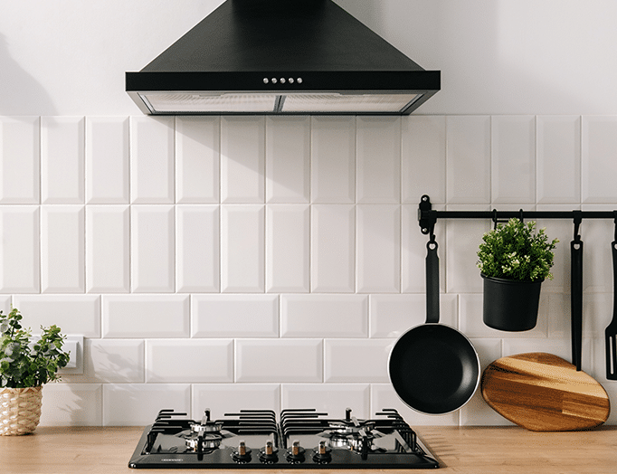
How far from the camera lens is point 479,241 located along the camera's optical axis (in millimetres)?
2078

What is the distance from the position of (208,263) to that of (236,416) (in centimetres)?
42

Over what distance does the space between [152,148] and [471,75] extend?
36.4 inches

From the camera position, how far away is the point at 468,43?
6.76 feet

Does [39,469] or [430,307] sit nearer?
[39,469]

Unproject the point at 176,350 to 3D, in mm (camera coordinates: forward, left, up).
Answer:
(2041, 367, -315)

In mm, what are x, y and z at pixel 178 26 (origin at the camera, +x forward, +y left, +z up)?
(2018, 366, 593)

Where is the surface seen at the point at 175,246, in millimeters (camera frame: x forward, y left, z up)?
(2038, 375, -26)

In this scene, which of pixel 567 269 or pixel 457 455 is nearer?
pixel 457 455

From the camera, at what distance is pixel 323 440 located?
1708 mm

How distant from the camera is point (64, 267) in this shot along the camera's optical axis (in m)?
2.02

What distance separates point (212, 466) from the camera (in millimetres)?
1594

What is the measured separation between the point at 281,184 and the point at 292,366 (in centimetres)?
51

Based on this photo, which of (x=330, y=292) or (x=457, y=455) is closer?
(x=457, y=455)

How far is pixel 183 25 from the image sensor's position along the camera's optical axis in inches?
79.5

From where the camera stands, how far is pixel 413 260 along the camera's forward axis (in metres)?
2.07

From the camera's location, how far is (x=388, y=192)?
2.06 m

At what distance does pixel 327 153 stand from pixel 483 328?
66cm

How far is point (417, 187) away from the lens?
6.77 feet

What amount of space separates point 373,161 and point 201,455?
2.99ft

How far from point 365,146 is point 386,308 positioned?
1.50 feet
